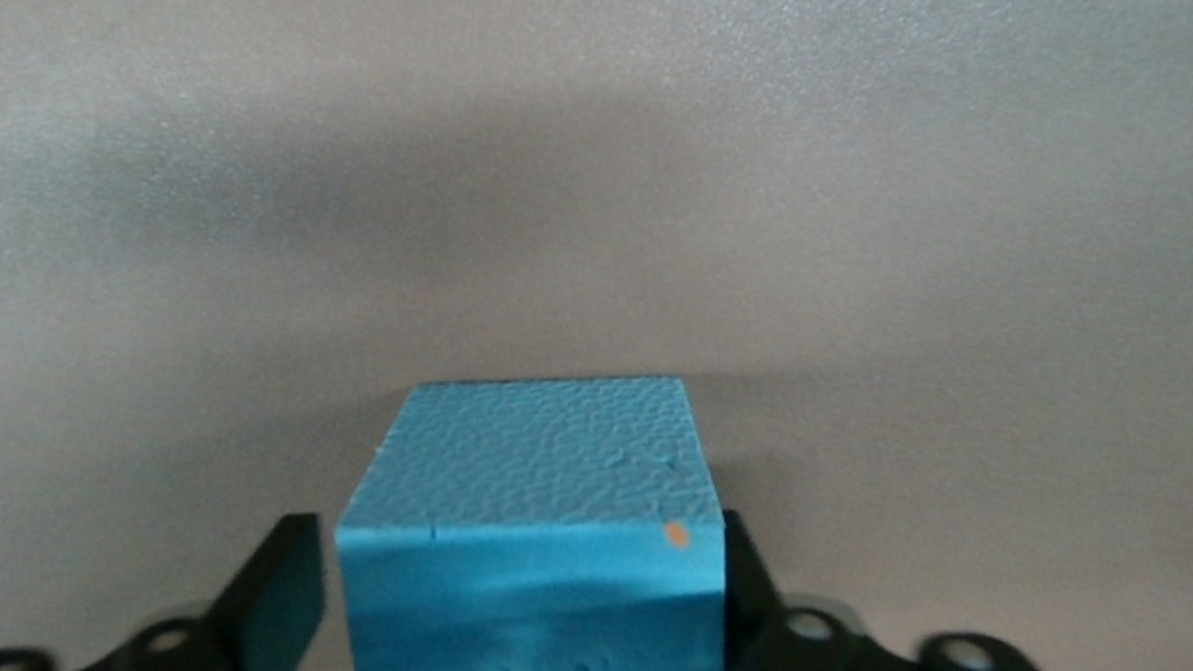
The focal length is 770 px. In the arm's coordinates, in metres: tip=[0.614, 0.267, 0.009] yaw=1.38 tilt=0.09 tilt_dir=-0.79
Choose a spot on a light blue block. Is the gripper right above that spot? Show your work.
Light blue block: pixel (532, 568)
Spot straight below the gripper: (512, 530)
Error right in the image ≈ 0.009 m
Error up in the image ≈ 0.022 m, ignoring height (the point only appears below the landing spot because of the viewpoint)
Image right, in the arm's axes = (cos(yaw), sin(yaw)) = (cos(1.38), sin(1.38)) = (0.190, 0.982)
Image up, in the arm's axes = (-sin(yaw), cos(yaw)) = (-0.982, 0.190)
Move = error right × image right + error up × image up = 0.009 × (0.190, 0.982) + 0.022 × (-0.982, 0.190) = (-0.020, 0.013) m
Target = tip + move = (0.614, 0.267) + (-0.020, 0.013) = (0.594, 0.280) m
Length of the move = √((-0.020)² + 0.013²) = 0.024 m
Lined up (within 0.02 m)? 0.024 ≥ 0.02, so no
